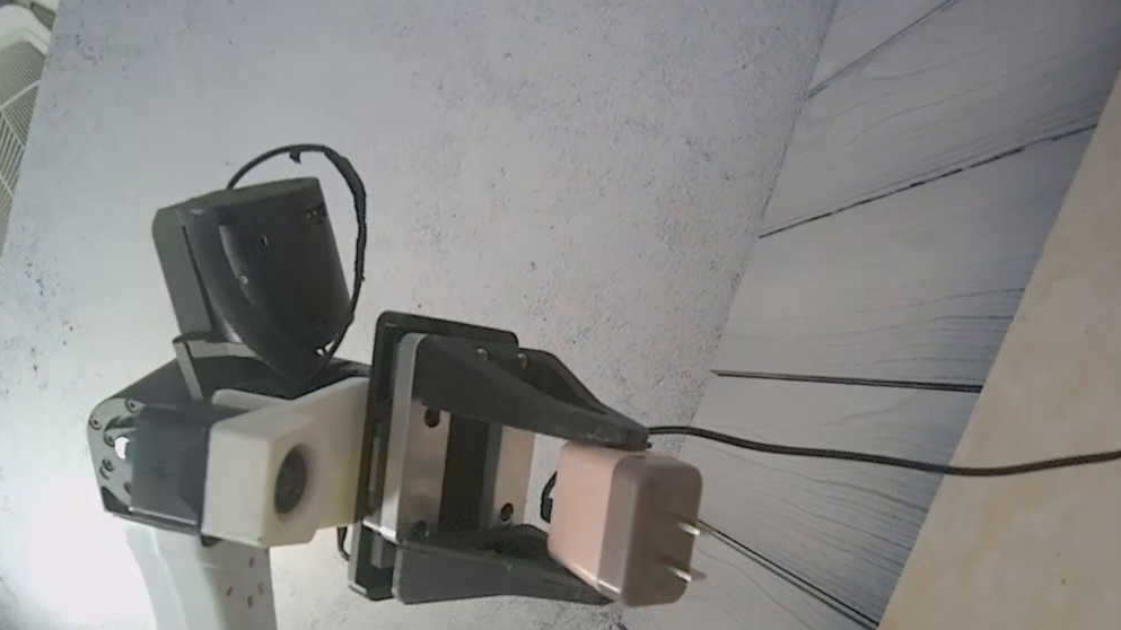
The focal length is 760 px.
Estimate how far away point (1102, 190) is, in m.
0.553
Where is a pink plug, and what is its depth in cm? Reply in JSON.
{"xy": [622, 528], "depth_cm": 20.6}
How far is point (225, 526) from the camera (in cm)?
20.2
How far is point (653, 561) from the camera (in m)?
0.210
